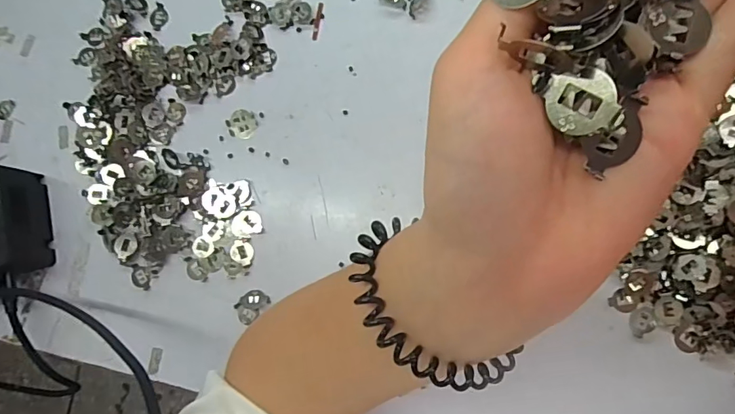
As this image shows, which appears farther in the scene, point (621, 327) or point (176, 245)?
point (176, 245)

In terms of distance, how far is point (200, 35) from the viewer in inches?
15.26

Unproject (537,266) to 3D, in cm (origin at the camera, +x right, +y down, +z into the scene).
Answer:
(4.6, 1.6, 12.7)

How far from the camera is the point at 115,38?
39.8 centimetres

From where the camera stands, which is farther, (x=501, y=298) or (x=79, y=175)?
(x=79, y=175)

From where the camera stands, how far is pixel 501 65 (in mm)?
120

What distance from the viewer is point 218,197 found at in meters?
0.37

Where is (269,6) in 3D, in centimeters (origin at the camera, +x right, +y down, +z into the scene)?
(-7.6, -15.7, 38.3)

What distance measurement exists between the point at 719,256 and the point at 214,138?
1.181ft

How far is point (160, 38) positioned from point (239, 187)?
5.63 inches

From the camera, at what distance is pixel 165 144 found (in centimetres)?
38.6

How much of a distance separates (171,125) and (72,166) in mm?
90

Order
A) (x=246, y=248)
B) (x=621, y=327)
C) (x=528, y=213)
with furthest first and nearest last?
(x=246, y=248)
(x=621, y=327)
(x=528, y=213)

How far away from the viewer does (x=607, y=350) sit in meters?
0.31

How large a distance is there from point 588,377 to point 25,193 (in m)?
0.43

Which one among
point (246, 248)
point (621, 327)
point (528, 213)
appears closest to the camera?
point (528, 213)

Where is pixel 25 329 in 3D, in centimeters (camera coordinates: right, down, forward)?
(-26.8, 9.6, 38.5)

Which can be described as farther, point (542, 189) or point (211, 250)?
point (211, 250)

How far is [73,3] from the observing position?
419 mm

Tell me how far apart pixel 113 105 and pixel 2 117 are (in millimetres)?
112

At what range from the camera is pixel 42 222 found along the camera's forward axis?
1.280 feet

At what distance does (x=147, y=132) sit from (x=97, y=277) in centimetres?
12.1

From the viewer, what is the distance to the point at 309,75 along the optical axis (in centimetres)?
37.4
